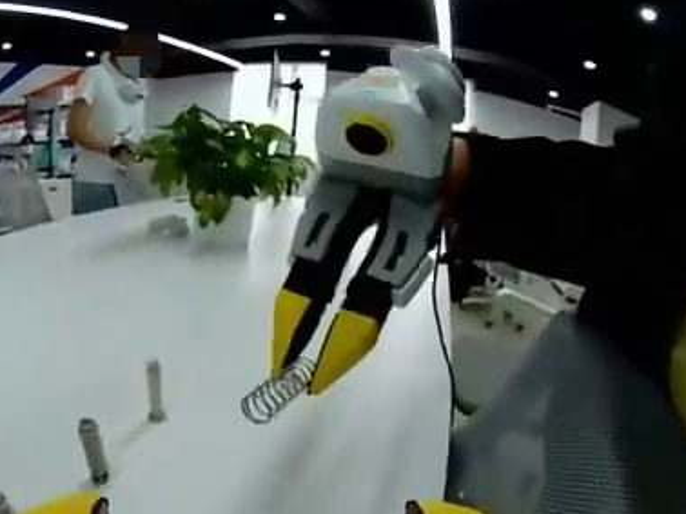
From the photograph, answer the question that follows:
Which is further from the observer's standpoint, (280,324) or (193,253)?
(193,253)

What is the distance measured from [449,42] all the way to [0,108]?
5.590 metres

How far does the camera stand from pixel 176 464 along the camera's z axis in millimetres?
246

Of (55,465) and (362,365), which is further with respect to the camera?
(362,365)

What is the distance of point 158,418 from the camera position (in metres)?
0.290

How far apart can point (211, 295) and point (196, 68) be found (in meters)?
6.206

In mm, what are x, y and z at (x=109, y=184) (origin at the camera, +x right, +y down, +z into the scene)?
(-921, -336, 1345)

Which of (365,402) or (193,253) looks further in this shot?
(193,253)

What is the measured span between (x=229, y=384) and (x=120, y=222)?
3.053ft

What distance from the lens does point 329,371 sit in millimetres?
191

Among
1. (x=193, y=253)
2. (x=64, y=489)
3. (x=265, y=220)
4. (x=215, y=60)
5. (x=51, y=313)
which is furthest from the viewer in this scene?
(x=215, y=60)

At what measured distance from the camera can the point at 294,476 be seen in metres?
0.264

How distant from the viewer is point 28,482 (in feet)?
0.576

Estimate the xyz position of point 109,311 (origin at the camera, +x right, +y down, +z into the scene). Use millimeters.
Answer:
(-332, 69, 474)

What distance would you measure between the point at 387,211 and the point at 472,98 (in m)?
5.223

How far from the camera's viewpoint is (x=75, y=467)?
0.683 ft

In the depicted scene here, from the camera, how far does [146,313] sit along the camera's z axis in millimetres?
491

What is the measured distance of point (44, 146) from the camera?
3.128m

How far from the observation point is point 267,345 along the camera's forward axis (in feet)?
1.524

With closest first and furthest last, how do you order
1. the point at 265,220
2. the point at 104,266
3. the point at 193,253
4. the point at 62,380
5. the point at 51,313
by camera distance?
the point at 62,380, the point at 51,313, the point at 104,266, the point at 193,253, the point at 265,220

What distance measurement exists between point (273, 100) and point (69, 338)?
1949 millimetres

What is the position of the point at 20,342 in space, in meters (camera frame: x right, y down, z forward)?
(-0.397, 0.090, 0.346)

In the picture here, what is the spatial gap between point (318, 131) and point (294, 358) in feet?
0.425
